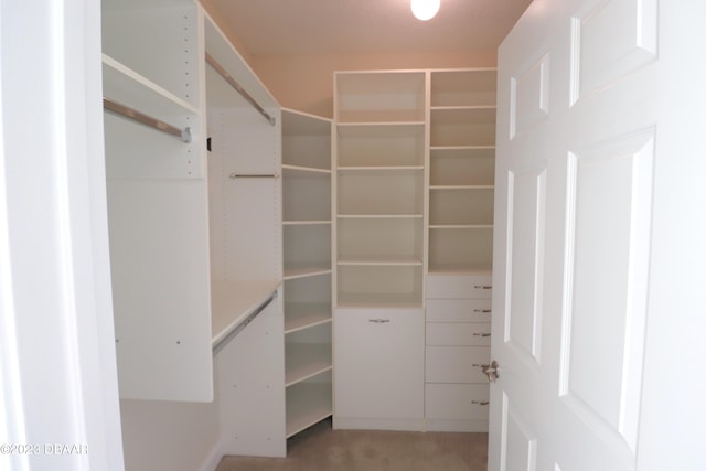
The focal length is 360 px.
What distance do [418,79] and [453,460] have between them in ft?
8.10

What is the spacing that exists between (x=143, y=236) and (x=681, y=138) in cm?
127

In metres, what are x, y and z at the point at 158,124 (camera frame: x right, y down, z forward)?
(-0.50, -0.29, 0.92)

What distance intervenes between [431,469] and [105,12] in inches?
102

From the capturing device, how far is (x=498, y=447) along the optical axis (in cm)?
128

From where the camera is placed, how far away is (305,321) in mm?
2389

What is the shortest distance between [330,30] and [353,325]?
1.97 m

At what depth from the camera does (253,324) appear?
2.15 m

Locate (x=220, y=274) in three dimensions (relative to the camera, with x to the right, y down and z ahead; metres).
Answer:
(-0.81, 0.23, 2.17)

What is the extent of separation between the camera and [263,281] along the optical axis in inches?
83.2

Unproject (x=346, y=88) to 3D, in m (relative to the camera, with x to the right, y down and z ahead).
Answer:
(-0.04, -1.07, 2.60)

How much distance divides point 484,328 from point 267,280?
1.46 m

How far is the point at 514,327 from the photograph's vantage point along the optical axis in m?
1.15

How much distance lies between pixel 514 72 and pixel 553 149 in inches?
16.0

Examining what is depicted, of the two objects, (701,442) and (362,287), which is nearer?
(701,442)

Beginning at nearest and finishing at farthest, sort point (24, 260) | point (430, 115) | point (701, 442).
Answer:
point (24, 260) < point (701, 442) < point (430, 115)

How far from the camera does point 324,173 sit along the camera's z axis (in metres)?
2.43

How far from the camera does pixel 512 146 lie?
1177 mm

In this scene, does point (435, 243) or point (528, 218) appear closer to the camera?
point (528, 218)

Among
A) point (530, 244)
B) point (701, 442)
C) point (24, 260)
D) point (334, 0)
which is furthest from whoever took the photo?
point (334, 0)

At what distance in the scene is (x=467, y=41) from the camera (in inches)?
98.7

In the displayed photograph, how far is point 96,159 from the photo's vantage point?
0.49 metres

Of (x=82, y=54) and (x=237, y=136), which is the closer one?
(x=82, y=54)
